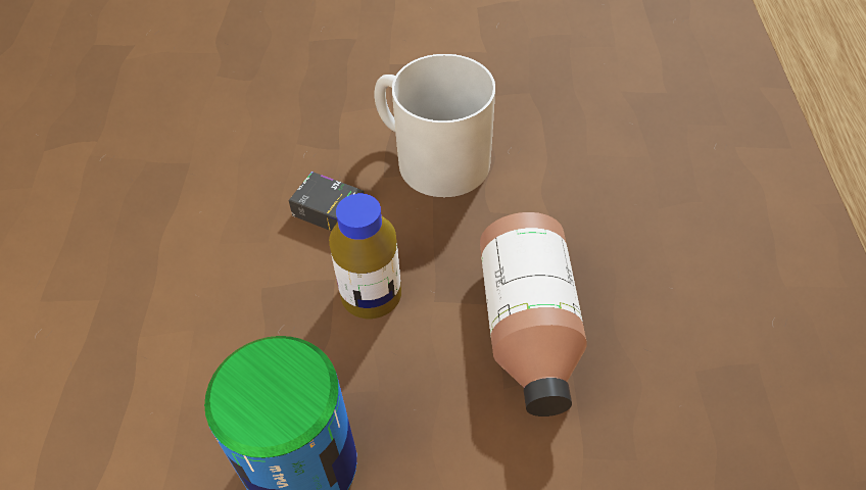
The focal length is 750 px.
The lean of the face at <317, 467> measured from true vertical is 0°.
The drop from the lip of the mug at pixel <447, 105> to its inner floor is 8.1 cm.
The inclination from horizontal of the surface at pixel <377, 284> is 90°.
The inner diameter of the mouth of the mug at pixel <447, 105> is 7.9 cm.
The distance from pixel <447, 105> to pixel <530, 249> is 19.7 cm.
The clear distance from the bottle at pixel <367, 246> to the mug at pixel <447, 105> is 8.5 cm.
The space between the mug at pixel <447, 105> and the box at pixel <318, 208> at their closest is 4.3 cm.
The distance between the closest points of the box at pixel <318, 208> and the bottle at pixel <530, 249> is 11.3 cm.
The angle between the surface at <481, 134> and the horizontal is 90°.
